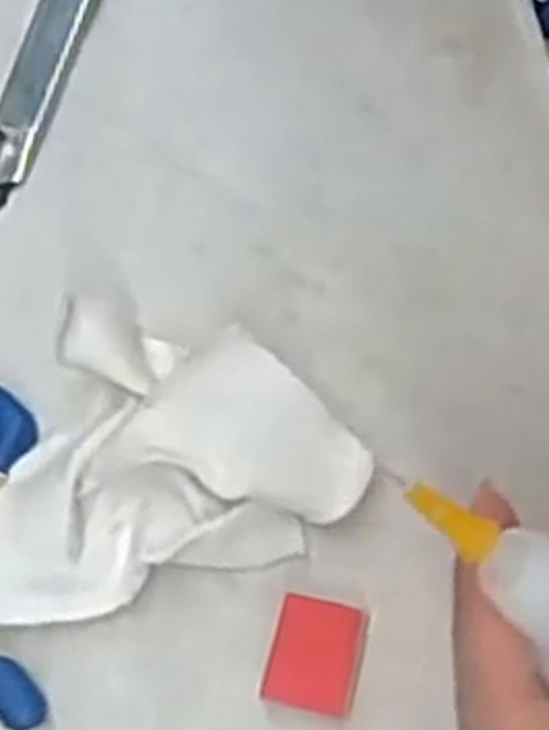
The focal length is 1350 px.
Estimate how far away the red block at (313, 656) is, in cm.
27.6
